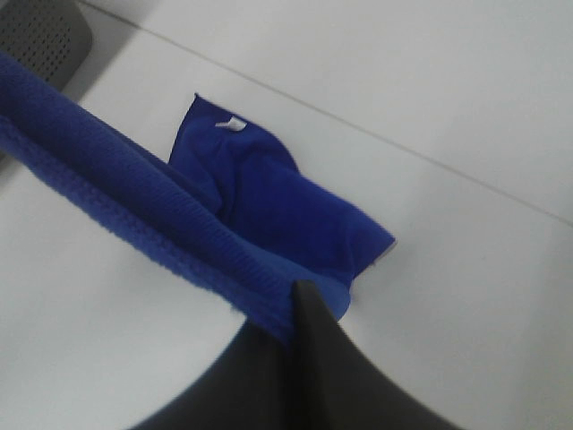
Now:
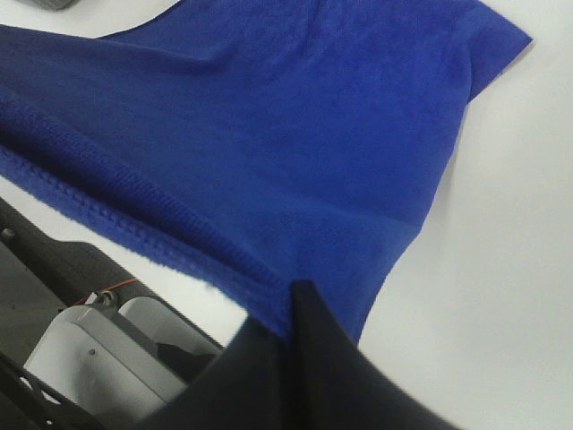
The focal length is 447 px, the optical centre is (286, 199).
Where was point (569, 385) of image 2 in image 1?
out of view
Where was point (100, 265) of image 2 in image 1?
out of view
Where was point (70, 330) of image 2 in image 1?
out of view
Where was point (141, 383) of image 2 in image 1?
out of view
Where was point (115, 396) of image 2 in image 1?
out of view
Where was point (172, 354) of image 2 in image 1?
out of view
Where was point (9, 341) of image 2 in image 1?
out of view
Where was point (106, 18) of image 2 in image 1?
[3, 228]
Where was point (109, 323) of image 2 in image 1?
out of view
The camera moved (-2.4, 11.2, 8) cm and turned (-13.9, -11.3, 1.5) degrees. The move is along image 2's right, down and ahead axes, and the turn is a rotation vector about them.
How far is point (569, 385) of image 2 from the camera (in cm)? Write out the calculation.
Same point in image 1: out of view, so can't triangulate
Depth: about 36.5 cm
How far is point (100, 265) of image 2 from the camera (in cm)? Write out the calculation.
Same point in image 1: out of view, so can't triangulate
Depth: about 138.8 cm
